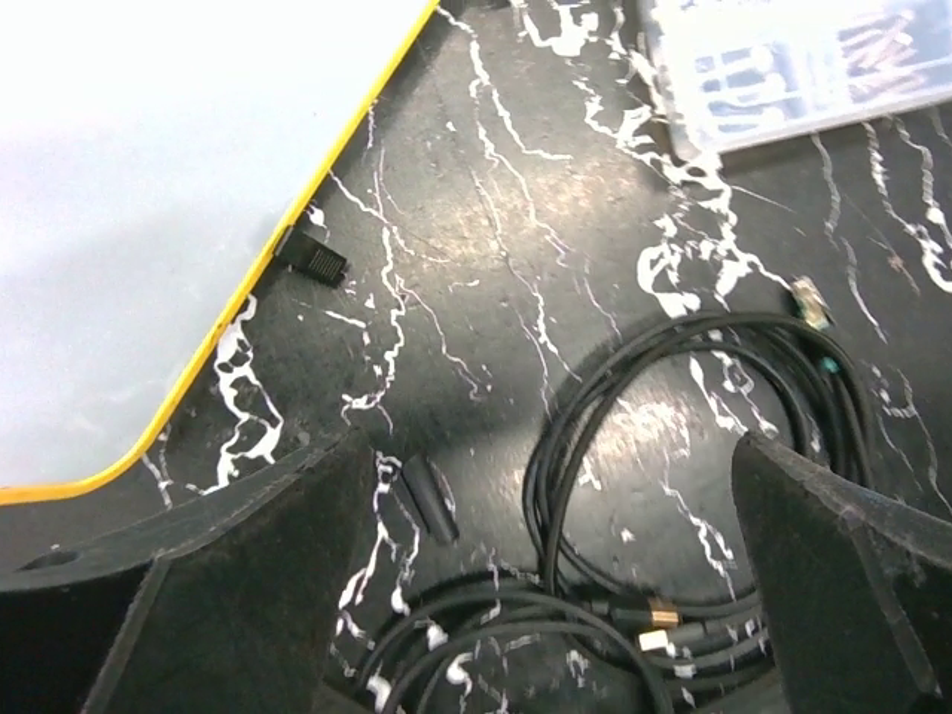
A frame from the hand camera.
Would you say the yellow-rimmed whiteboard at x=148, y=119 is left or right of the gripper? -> Left!
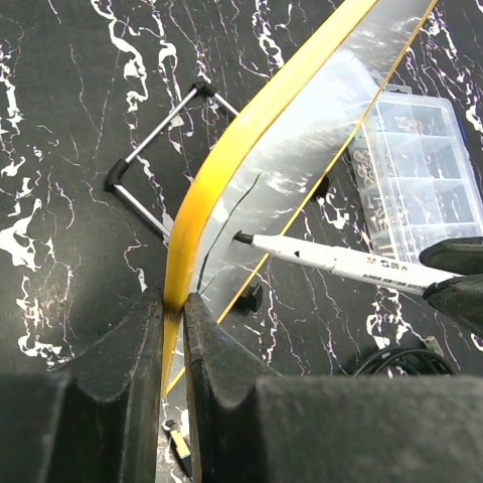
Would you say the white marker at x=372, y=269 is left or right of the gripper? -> Right!
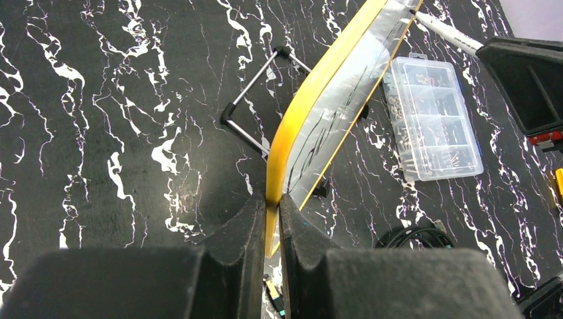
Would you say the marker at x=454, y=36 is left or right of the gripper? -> Right!
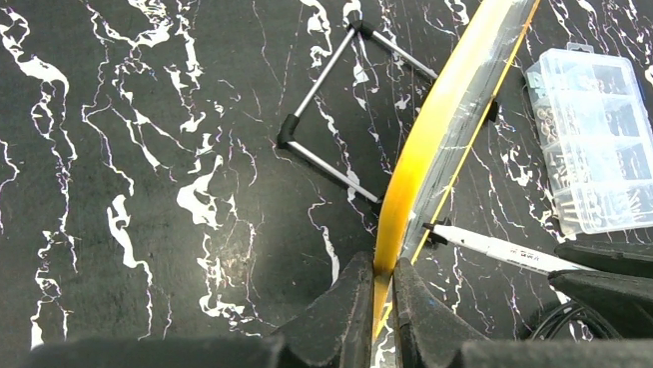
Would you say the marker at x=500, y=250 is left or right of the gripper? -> Right!
